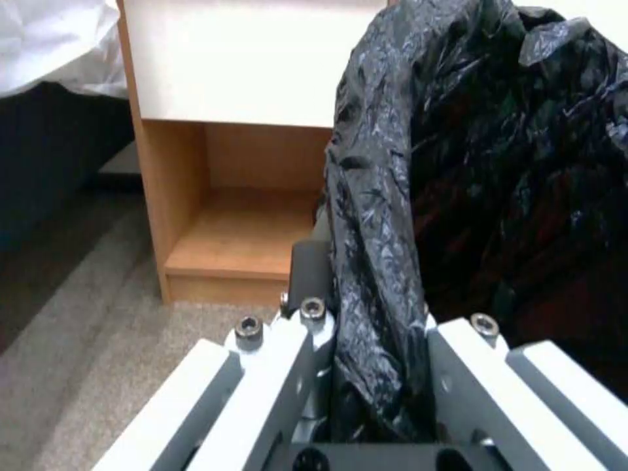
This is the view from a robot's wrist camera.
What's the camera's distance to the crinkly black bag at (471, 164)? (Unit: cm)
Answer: Around 17.9cm.
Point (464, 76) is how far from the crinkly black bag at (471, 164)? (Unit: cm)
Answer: Around 4.3cm.
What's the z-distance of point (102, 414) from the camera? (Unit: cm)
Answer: Around 46.3cm.
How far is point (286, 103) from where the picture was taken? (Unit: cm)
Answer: Around 48.3cm.
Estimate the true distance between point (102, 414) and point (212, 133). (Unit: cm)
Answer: Around 52.7cm.
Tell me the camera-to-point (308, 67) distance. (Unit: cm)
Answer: Around 46.3cm.
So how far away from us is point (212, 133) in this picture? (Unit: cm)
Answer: Around 81.2cm.
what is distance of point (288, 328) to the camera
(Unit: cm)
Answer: Around 8.9cm.
